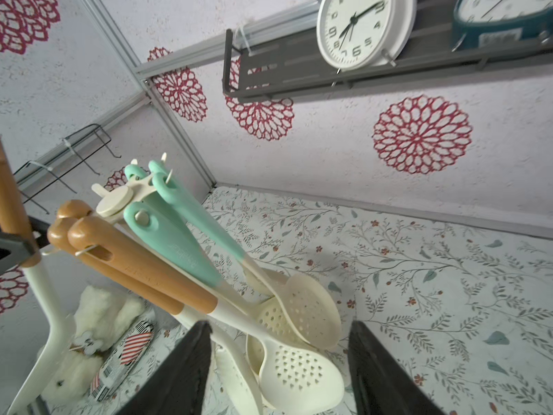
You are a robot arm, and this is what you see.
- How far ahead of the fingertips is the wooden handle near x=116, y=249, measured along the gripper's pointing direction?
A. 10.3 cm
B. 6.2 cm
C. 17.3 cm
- B.
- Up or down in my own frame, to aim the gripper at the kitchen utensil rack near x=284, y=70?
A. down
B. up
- B.
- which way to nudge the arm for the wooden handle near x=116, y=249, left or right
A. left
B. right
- A.
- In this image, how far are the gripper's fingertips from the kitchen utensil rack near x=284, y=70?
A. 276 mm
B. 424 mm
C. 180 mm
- B.
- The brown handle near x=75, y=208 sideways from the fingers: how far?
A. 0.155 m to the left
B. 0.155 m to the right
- A.
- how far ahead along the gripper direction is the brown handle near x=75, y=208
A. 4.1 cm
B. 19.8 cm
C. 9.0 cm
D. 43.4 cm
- C.
